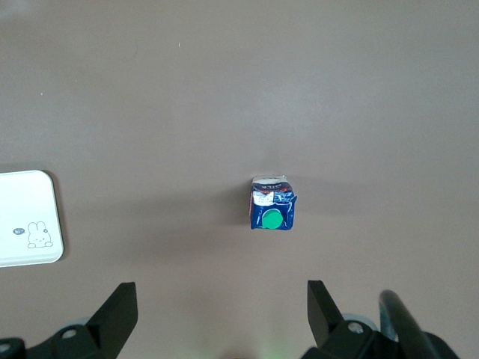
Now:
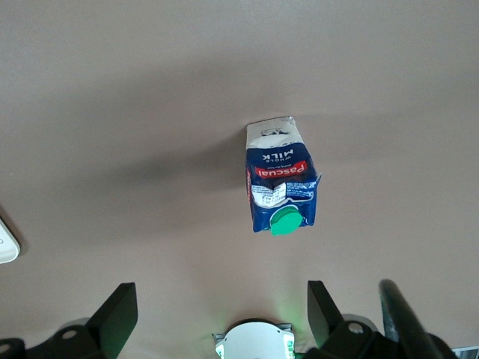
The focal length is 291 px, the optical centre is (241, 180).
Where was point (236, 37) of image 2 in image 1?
[253, 121]
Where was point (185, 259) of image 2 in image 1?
[189, 284]
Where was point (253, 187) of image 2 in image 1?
[254, 193]
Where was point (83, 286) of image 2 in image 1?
[97, 299]
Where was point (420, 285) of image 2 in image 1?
hidden
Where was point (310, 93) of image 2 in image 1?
[297, 162]
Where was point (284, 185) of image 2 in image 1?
[272, 192]
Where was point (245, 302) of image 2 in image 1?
[232, 338]
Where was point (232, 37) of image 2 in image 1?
[250, 122]
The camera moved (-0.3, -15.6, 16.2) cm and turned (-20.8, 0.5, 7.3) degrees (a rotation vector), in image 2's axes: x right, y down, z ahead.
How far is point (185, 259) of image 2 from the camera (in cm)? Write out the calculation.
In image 1: (189, 284)
Lens distortion: small
Without the rotation = (189, 284) rotated by (20.8, -0.5, -7.3) degrees = (196, 180)
Parallax in y = 180 − 259 = -79 px
Pixels from centre = 180 − 180 = 0 px
Depth = (focal length × move down − pixels from centre × move ahead) ÷ parallax = (291 × (-15.6) − 0 × 16.2) ÷ (-79) = (-4539.6 − 0) ÷ (-79) = -4539.6 ÷ (-79) = 57.5 cm
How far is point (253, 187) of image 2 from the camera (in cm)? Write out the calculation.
In image 1: (254, 193)
Lens distortion: small
Without the rotation = (254, 193) rotated by (20.8, -0.5, -7.3) degrees = (247, 83)
Parallax in y = 83 − 187 = -104 px
Pixels from centre = 83 − 180 = -97 px
Depth = (focal length × move down − pixels from centre × move ahead) ÷ parallax = (291 × (-15.6) − (-97) × 16.2) ÷ (-104) = (-4539.6 − (-1571.4)) ÷ (-104) = -2968.2 ÷ (-104) = 28.5 cm
